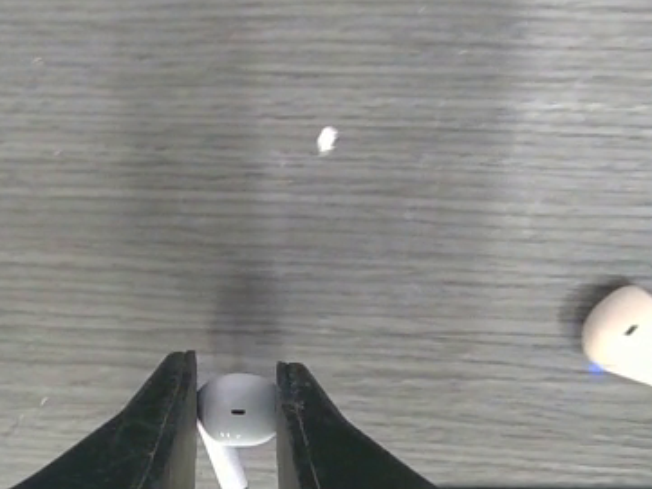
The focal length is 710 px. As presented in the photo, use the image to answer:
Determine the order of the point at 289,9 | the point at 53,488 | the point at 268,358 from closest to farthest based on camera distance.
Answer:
the point at 53,488
the point at 289,9
the point at 268,358

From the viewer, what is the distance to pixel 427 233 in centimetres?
15.3

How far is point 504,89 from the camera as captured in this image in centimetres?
14.5

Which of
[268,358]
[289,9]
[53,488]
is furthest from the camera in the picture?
[268,358]

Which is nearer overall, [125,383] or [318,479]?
[318,479]

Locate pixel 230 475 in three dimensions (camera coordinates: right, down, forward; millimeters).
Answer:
(-22, 54, 160)

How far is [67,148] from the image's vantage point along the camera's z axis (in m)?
0.147

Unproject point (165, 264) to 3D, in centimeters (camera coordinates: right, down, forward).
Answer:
(-3.6, 0.4, 15.4)

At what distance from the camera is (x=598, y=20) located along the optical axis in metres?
0.142

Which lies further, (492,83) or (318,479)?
(492,83)

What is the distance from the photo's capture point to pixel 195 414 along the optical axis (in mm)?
149

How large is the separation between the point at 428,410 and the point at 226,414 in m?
0.048

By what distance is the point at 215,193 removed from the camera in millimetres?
150

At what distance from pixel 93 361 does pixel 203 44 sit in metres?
0.076

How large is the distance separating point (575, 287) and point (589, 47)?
0.049 meters

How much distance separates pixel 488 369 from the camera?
0.531 feet

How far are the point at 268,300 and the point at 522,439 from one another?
68 mm

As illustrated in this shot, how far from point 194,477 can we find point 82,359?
1.61 inches

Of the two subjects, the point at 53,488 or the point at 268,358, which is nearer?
the point at 53,488

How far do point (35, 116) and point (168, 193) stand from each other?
0.032 meters

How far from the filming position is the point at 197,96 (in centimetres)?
14.5

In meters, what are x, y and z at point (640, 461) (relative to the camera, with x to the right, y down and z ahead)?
(0.073, 0.051, 0.169)

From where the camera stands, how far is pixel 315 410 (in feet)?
0.368
